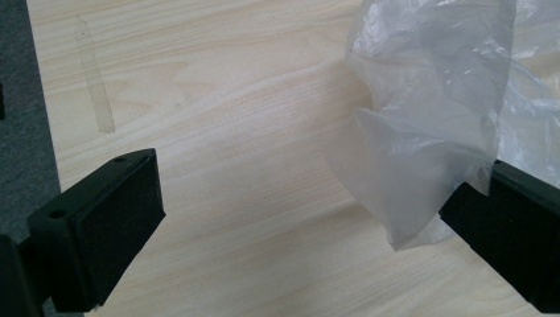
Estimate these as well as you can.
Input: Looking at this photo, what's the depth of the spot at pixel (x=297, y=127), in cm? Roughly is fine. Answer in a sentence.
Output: The spot at pixel (x=297, y=127) appears at a camera distance of 18 cm.
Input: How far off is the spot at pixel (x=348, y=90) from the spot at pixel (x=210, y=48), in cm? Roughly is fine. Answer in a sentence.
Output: The distance of the spot at pixel (x=210, y=48) from the spot at pixel (x=348, y=90) is about 9 cm.
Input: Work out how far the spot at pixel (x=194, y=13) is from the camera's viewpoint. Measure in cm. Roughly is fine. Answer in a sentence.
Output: The z-distance from the camera to the spot at pixel (x=194, y=13) is 20 cm.
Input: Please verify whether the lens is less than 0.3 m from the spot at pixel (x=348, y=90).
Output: Yes.
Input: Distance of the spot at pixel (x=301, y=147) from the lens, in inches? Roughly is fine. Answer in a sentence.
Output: From the lens, the spot at pixel (x=301, y=147) is about 7 in away.
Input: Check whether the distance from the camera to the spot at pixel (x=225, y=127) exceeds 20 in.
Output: No.
